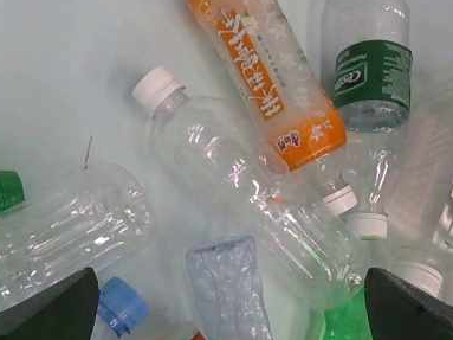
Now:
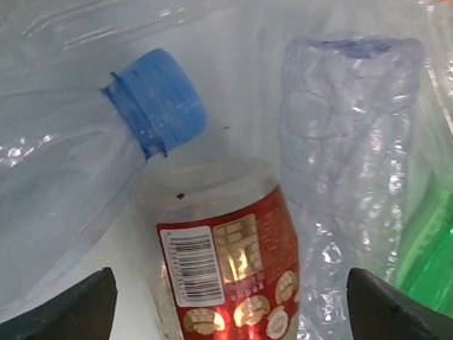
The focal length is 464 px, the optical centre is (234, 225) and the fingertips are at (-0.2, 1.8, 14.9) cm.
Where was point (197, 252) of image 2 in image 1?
out of view
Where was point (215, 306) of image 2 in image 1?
out of view
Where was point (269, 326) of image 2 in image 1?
out of view
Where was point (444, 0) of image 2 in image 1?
[273, 203]
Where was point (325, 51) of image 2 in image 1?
[202, 254]
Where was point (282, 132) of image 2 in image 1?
[197, 302]
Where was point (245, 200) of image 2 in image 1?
out of view
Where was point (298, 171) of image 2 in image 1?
[210, 322]
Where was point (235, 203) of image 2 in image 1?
out of view
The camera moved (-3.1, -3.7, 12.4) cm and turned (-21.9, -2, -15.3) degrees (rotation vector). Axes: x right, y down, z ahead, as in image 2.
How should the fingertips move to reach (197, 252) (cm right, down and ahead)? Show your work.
Match in image 1: out of view, so can't triangulate
Estimated depth ≈ 15.7 cm
Right of the camera = (x - centre x) * depth / focal length = (197 - 234) * 15.7 / 464 = -1.3 cm
Down from the camera = (y - centre y) * depth / focal length = (252 - 225) * 15.7 / 464 = 0.9 cm
Offset = (right, down, depth) - fingertips = (-1.3, 0.9, 15.7) - (-0.2, 1.8, 14.9) = (-1.1, -0.9, 0.8) cm
Between the fingers? maybe
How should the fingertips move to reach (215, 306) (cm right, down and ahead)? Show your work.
Match in image 1: out of view, so can't triangulate
Estimated depth ≈ 16.5 cm
Right of the camera = (x - centre x) * depth / focal length = (215 - 234) * 16.5 / 464 = -0.7 cm
Down from the camera = (y - centre y) * depth / focal length = (306 - 225) * 16.5 / 464 = 2.9 cm
Offset = (right, down, depth) - fingertips = (-0.7, 2.9, 16.5) - (-0.2, 1.8, 14.9) = (-0.5, 1.1, 1.6) cm
Between the fingers? no
